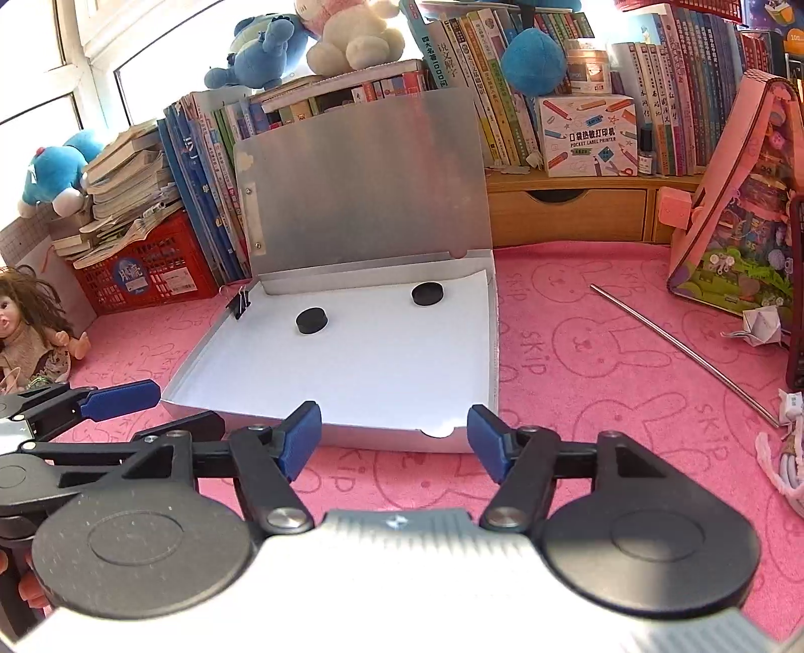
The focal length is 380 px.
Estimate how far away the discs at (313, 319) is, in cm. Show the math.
Real span: about 3.3 cm
Endpoints: (297, 326), (326, 315)
Apparent span = sqrt((326 - 297)^2 + (326 - 315)^2) = 31 px
Distance from the camera = focal length * real span / apparent span = 380 * 3.3 / 31 = 40.5 cm
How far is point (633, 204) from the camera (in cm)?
36.5
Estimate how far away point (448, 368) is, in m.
0.305
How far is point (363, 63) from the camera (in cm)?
36.9
